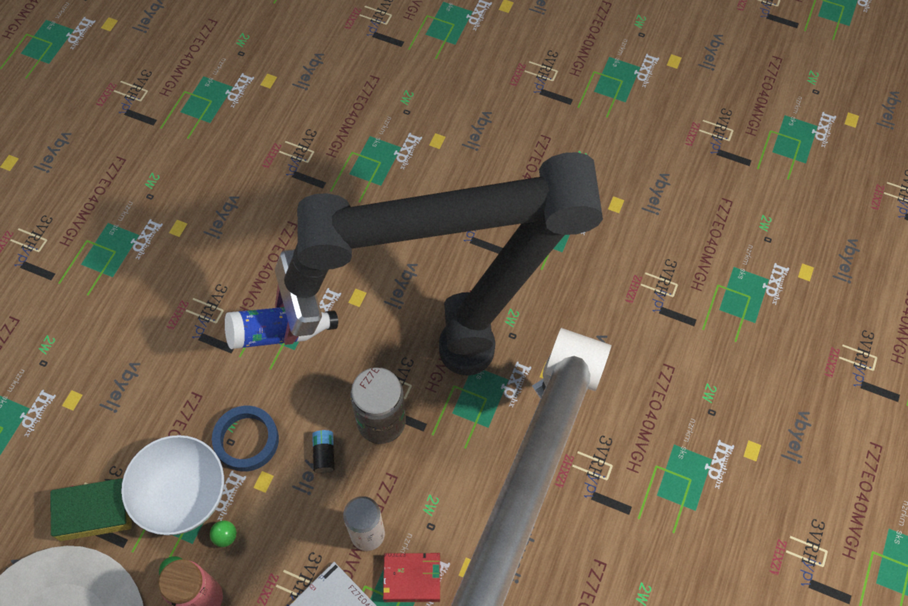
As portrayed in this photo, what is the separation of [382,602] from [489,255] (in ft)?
2.027

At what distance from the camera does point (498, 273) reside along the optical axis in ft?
4.659

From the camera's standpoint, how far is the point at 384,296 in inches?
68.56

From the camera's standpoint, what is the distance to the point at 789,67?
1.961m

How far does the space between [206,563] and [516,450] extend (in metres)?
0.512

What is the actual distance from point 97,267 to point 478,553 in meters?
1.005

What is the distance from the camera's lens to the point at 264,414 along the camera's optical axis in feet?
5.323

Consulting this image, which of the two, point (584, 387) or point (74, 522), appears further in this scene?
point (74, 522)

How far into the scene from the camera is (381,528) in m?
1.493

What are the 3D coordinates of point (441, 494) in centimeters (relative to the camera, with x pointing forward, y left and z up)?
(159.4, 2.0, -30.3)

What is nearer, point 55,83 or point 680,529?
point 680,529

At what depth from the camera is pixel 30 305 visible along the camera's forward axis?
1727 millimetres

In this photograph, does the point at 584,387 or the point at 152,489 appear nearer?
the point at 584,387

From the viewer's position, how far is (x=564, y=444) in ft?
3.934

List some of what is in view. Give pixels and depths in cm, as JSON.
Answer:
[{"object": "ball", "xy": [223, 533], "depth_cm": 152.5}, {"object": "jar", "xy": [378, 405], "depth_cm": 150.1}]

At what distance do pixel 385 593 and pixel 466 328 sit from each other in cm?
41.4

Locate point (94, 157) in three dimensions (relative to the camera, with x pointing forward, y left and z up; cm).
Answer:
(185.6, 66.0, 26.8)

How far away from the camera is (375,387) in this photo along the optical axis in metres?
1.513
